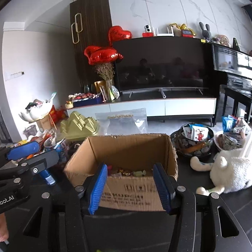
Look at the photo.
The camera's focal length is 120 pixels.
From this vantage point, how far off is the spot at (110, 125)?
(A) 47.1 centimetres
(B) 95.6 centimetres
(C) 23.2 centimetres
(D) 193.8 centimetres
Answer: A
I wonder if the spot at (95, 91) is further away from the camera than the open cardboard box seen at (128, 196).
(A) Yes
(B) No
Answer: A
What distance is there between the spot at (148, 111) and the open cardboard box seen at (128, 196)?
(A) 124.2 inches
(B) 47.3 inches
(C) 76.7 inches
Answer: B
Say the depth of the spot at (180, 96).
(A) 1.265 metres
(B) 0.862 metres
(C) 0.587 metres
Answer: A
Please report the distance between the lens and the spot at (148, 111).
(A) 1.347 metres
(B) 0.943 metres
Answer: A
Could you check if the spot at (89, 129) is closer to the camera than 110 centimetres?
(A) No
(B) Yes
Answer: B
